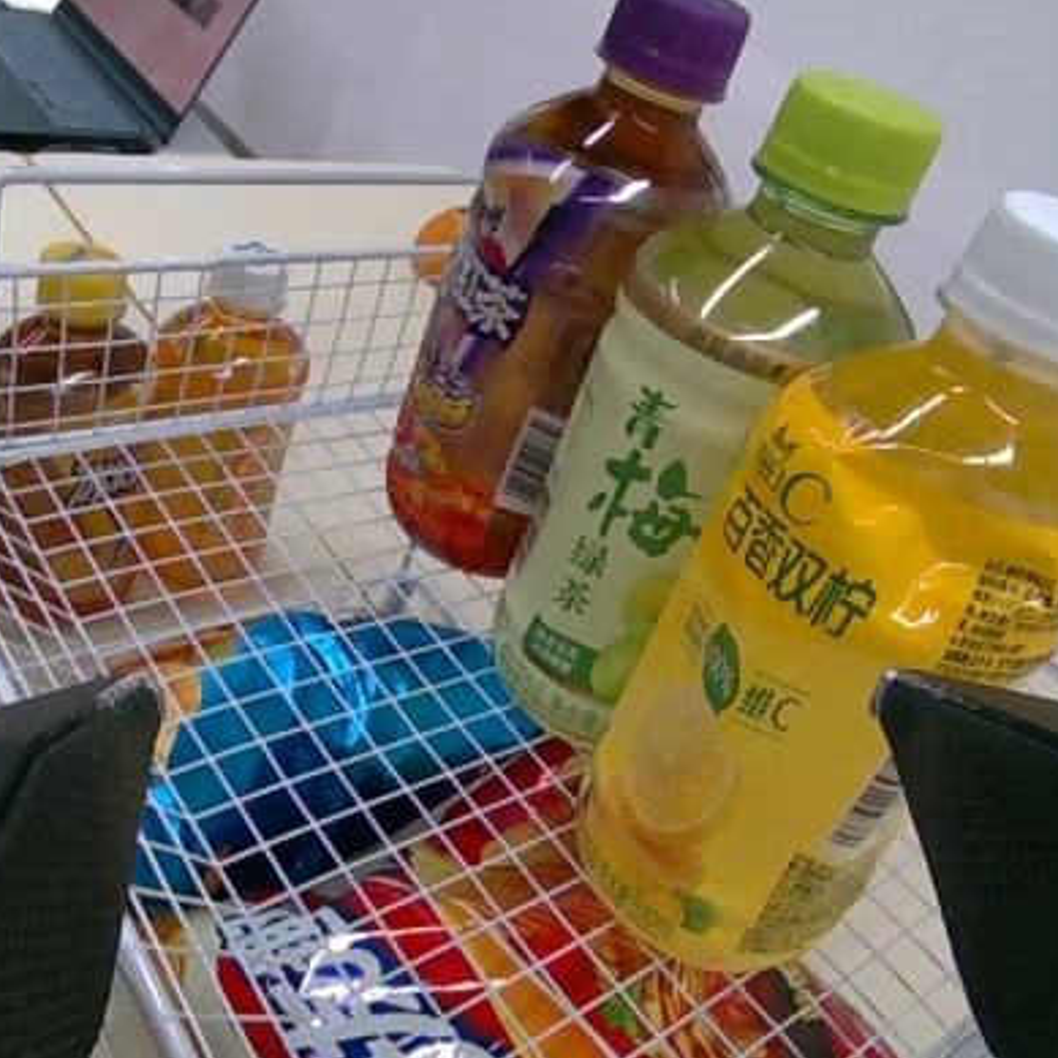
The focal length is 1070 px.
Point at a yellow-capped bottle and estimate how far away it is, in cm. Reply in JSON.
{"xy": [920, 518], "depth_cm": 16.3}
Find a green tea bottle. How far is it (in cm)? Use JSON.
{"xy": [741, 300], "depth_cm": 20.4}
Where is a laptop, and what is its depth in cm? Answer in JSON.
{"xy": [93, 72], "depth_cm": 108.7}
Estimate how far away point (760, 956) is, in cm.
23.2
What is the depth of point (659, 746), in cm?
21.7
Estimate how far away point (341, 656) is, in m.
0.33
